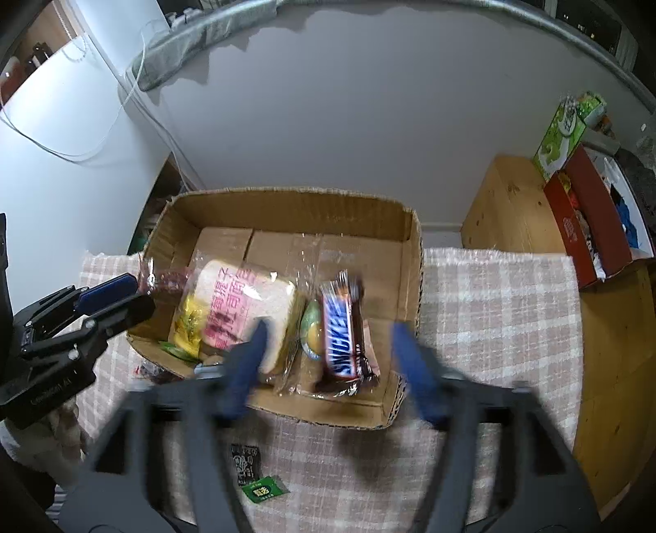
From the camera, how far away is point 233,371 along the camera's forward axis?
75 millimetres

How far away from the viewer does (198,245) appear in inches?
10.90

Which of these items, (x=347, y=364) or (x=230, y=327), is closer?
(x=347, y=364)

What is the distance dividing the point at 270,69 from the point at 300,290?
0.483 m

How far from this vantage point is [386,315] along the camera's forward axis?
212mm

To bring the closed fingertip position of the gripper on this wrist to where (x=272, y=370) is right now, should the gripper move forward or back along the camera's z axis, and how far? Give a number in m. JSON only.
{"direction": "forward", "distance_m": 0.054}

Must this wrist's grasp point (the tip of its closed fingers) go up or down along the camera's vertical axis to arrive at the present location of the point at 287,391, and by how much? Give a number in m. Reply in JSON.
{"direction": "down", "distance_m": 0.077}

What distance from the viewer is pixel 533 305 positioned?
0.625ft

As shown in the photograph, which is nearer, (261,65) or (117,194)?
(261,65)

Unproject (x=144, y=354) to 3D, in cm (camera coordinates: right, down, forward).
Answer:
(-16.7, 8.6, 17.2)

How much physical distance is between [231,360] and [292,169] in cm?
70.1

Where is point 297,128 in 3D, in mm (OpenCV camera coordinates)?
(-79, -328, 568)

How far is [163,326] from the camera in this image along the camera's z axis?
23.3 centimetres

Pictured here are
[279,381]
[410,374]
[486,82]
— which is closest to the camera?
[410,374]

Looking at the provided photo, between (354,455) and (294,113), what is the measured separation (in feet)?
2.090

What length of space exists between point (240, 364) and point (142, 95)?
72.8 cm

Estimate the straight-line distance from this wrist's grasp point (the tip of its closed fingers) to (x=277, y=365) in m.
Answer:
0.085

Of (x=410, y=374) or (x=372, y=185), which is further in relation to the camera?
(x=372, y=185)

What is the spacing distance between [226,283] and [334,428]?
0.521 feet

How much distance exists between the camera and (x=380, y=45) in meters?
0.350

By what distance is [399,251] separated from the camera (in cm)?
23.1

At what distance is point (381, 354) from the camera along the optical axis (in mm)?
200

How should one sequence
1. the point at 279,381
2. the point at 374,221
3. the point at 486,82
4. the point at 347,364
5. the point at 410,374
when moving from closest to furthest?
the point at 410,374 → the point at 347,364 → the point at 279,381 → the point at 374,221 → the point at 486,82

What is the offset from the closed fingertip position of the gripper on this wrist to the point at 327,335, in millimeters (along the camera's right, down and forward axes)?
(-2, 19, 50)

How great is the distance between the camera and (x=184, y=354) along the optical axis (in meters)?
0.200

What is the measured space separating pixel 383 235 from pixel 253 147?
557 mm

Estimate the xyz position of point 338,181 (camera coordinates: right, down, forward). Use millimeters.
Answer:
(29, -240, 748)
